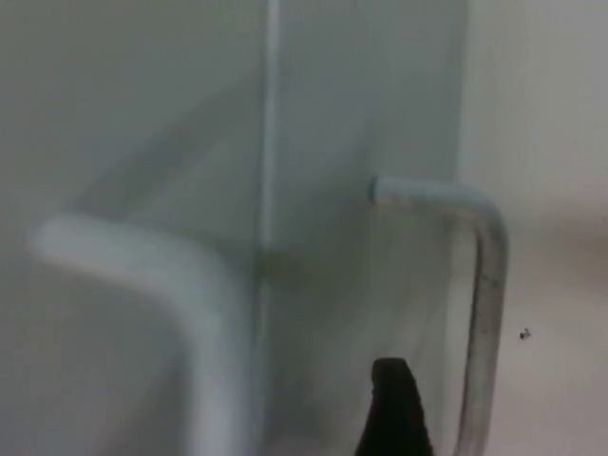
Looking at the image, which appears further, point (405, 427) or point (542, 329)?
point (542, 329)

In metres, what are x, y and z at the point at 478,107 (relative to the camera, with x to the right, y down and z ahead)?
(0.051, -0.039, 0.176)

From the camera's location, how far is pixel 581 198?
16.1 cm

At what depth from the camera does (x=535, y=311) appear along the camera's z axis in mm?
171

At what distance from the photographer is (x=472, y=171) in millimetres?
178

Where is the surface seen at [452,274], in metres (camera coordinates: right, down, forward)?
(0.045, 0.011, 0.182)

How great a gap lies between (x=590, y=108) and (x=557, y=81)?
12 mm

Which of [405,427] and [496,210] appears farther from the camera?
[496,210]

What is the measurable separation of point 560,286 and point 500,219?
0.082 ft

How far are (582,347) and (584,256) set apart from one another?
0.026 m

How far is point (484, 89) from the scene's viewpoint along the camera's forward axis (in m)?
0.174

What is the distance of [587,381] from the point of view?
0.164 metres

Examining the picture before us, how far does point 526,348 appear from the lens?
17.4 centimetres

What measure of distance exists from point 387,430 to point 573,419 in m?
0.104

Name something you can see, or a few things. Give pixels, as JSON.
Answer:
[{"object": "white drawer handle", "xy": [484, 285]}]

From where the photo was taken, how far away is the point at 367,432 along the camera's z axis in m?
0.089

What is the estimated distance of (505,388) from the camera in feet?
0.586
